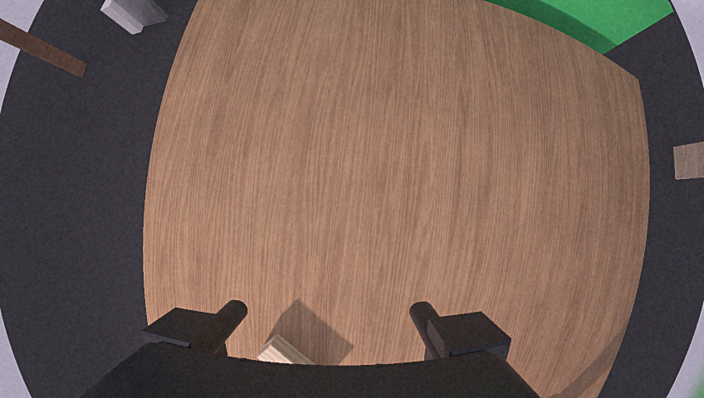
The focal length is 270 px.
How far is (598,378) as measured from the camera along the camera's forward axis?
22.5 cm

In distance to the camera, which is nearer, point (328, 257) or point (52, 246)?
point (328, 257)

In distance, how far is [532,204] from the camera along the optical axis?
22.9 centimetres

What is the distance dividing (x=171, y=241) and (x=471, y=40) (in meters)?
0.376

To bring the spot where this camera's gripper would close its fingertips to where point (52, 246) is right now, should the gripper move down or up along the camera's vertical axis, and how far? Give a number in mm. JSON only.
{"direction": "down", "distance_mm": 287}

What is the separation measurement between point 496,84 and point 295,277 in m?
0.273

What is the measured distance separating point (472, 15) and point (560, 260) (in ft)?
0.946

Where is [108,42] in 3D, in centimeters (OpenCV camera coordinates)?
(-160.9, -104.2, 104.4)

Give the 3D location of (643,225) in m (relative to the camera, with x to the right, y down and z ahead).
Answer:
(0.427, 0.040, 0.227)

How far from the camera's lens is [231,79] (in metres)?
0.233

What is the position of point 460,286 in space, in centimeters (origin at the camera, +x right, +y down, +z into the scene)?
(10.1, 8.2, 22.9)

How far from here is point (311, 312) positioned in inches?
9.03

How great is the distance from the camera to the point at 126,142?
1032 mm

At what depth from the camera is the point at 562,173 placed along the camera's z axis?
0.229m

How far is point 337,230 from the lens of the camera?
23.0 cm

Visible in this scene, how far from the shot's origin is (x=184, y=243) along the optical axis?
0.231 metres

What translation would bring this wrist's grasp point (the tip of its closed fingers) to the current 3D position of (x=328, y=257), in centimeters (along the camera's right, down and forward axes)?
(-0.9, 0.0, 11.8)

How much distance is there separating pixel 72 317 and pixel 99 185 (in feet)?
3.508

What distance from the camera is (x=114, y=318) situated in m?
1.021

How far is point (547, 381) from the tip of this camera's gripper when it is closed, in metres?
0.341

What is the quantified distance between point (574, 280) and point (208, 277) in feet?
1.309

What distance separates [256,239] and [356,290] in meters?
0.101
